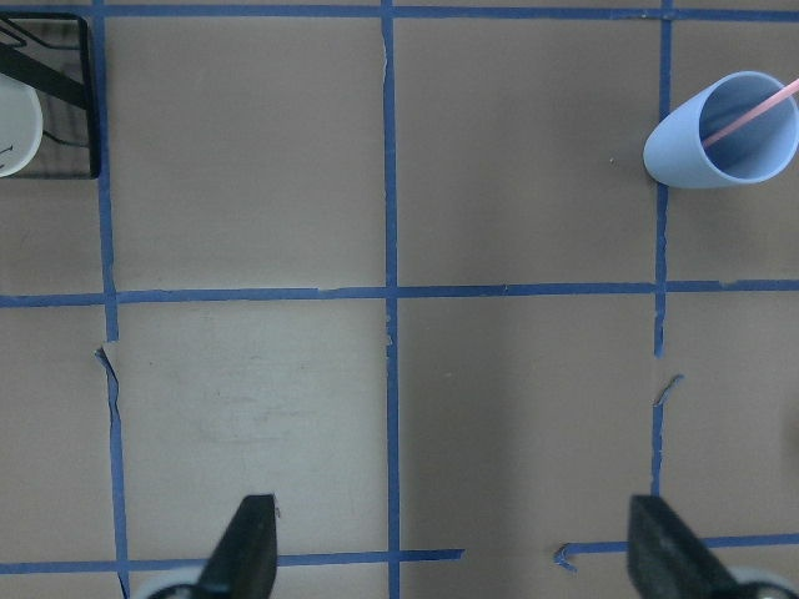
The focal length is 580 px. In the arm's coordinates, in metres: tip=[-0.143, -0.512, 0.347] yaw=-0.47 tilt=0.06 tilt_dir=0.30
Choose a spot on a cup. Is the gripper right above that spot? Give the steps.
Cup: at (755, 152)
Spot straight below the gripper: (399, 342)
Error right in the image ≈ 0.275 m
Error up in the image ≈ 0.152 m
Image right, in the arm's axes = (cos(yaw), sin(yaw)) = (cos(-0.47), sin(-0.47)) = (0.892, -0.453)
Image up, in the arm's axes = (-sin(yaw), cos(yaw)) = (0.453, 0.892)
Move = error right · image right + error up · image up = 0.275 · (0.892, -0.453) + 0.152 · (0.453, 0.892) = (0.314, 0.011) m
Goal = tip + move = (-0.143, -0.512) + (0.314, 0.011) = (0.171, -0.501) m
Length of the move = √(0.314² + 0.011²) = 0.314 m
Lined up (within 0.02 m)? 0.314 ≥ 0.02, so no
